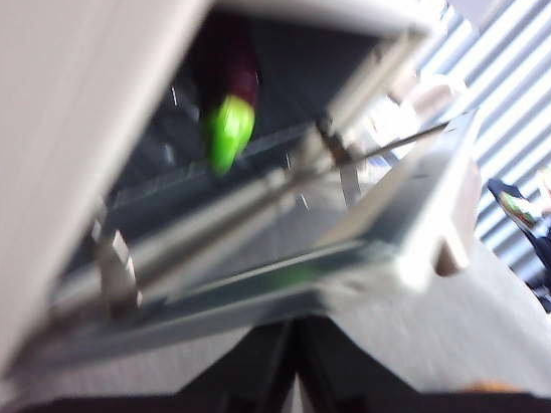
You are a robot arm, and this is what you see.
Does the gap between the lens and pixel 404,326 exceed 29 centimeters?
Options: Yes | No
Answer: Yes
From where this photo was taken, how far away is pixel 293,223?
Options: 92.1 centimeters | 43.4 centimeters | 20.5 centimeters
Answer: 43.4 centimeters
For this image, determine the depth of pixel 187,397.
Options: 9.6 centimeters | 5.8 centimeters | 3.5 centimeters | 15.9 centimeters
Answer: 5.8 centimeters
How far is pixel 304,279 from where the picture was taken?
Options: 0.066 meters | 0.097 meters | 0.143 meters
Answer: 0.097 meters
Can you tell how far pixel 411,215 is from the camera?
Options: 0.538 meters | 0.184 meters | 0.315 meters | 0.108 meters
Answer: 0.108 meters
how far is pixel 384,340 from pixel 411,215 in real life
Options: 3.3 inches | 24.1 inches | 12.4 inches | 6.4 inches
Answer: 12.4 inches
